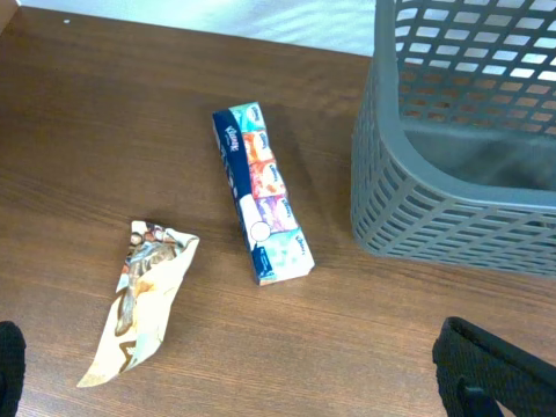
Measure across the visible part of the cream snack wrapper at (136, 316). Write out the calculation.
Physical size ~ 18.2 cm
Edges: (117, 375), (166, 229)
Apparent size = sqrt((166 - 117)**2 + (375 - 229)**2) = 154 px
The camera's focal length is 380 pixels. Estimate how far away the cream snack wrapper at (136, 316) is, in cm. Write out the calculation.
Distance from the camera = focal length * physical size / apparent size = 380 * 18.2 / 154 = 44.9 cm
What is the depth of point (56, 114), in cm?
63.4
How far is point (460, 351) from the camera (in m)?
0.086
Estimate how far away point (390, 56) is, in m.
0.319
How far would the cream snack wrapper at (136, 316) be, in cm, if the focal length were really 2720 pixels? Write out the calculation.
Distance from the camera = focal length * physical size / apparent size = 2720 * 18.2 / 154 = 321.5 cm
